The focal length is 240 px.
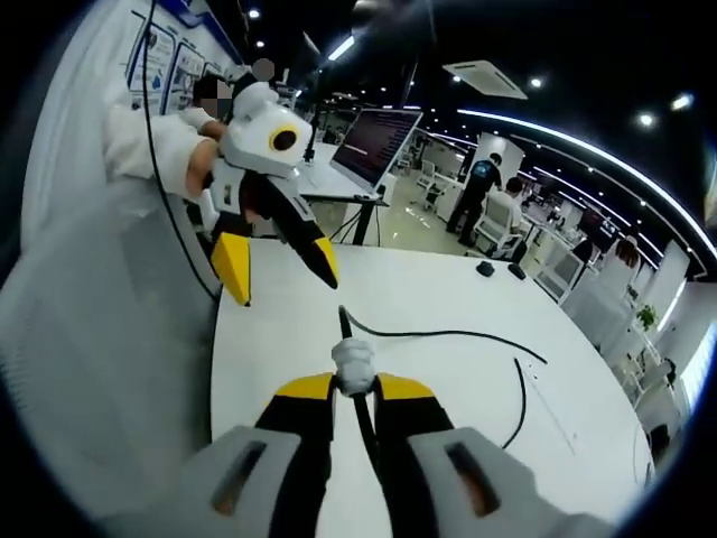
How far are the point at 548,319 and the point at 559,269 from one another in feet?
5.877

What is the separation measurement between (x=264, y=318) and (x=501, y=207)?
8.977ft

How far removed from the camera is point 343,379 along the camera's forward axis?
0.111 m

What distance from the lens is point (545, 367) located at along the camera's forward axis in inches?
16.22

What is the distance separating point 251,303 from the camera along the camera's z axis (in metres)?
0.376

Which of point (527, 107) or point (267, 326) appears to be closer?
point (267, 326)

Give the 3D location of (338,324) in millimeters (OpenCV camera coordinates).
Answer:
(-34, 93, 395)

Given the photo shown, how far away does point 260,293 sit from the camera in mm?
403

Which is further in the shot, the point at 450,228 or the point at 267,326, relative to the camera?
the point at 450,228

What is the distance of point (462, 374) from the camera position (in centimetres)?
36.0

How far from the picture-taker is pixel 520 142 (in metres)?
4.361

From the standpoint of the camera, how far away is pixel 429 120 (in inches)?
189.84

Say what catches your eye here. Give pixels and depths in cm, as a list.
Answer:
- gland (353, 361): 11.7 cm

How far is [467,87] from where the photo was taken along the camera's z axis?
3008 mm

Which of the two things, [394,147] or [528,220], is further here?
[528,220]

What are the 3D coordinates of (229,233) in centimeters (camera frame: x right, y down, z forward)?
(-9.9, -2.7, 15.9)

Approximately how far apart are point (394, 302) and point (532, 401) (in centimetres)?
37.6

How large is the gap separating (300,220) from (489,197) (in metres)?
2.926
